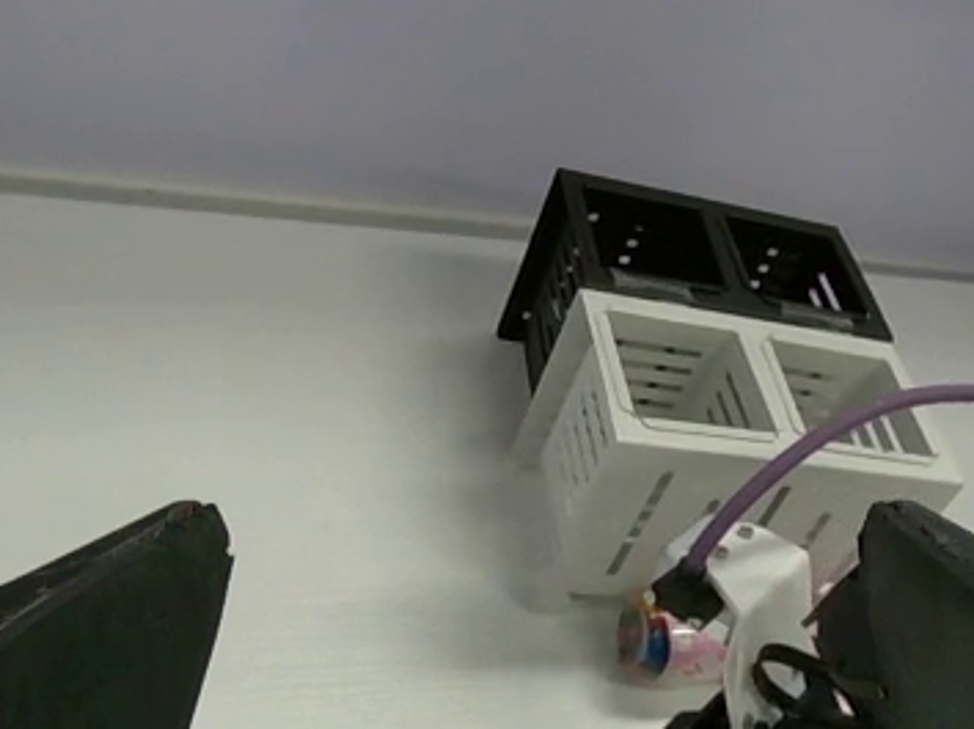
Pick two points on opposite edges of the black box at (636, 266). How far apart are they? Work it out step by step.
Physical size ≈ 20.5 cm
Edges: (514, 283), (844, 240)
Size in pixels = √((844 - 514)² + (283 - 240)²) = 333 px
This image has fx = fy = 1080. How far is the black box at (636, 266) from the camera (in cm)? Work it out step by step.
Distance = focal length · physical size / size in pixels = 1080 · 20.5 / 333 = 66.5 cm
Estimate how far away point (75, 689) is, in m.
0.107
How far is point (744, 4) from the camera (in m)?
0.753
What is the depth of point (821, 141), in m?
0.866
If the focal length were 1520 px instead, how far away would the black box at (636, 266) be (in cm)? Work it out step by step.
Distance = focal length · physical size / size in pixels = 1520 · 20.5 / 333 = 93.6 cm
